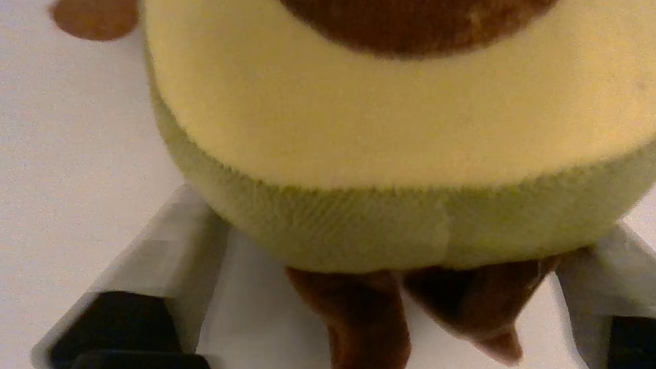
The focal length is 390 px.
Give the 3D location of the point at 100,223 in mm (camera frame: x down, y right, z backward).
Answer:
(13, -72, -128)

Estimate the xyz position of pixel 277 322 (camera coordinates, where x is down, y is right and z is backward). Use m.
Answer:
(0.047, -0.017, -0.133)

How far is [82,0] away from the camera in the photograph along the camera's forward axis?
0.137 m

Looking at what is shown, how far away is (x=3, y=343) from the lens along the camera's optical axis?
119mm

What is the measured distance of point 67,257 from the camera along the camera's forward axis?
125mm

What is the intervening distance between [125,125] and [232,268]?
0.059 metres

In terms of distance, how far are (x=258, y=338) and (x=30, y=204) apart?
83mm

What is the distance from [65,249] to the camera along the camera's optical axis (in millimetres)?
125

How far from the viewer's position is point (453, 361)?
142 mm

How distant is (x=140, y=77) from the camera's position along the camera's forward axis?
0.137 metres

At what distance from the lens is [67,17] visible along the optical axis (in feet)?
0.445

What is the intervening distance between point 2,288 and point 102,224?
0.032 m

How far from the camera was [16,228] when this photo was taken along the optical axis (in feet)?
0.406

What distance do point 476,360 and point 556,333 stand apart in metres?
0.038

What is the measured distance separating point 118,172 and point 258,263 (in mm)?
54

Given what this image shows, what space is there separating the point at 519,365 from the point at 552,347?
0.017 metres

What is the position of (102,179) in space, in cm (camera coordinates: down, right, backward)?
(-0.2, -7.3, -13.0)

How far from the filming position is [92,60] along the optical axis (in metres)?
0.135
